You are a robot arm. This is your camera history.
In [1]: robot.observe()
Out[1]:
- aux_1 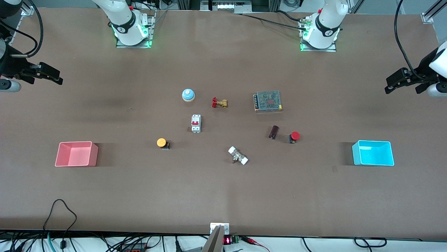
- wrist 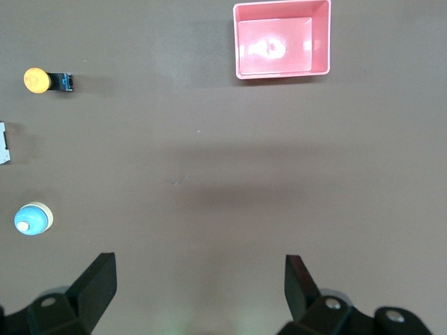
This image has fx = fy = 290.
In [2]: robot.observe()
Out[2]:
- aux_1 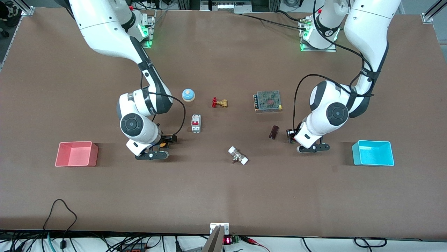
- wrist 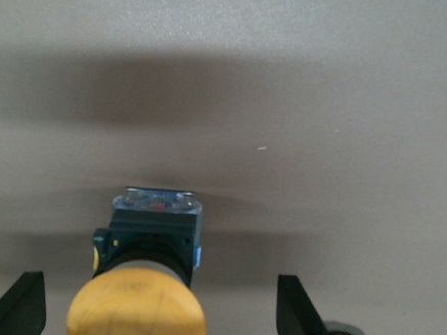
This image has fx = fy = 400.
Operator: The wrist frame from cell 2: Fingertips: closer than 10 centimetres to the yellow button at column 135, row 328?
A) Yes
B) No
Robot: A)
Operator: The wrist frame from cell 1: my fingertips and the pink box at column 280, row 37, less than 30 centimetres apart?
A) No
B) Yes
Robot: A)
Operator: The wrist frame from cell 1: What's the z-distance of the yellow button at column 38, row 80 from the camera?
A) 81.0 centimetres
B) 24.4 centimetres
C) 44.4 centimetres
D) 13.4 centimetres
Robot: C)
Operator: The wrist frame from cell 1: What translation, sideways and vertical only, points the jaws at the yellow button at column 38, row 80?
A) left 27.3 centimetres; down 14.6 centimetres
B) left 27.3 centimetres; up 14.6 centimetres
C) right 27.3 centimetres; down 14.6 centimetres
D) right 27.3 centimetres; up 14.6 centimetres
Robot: B)
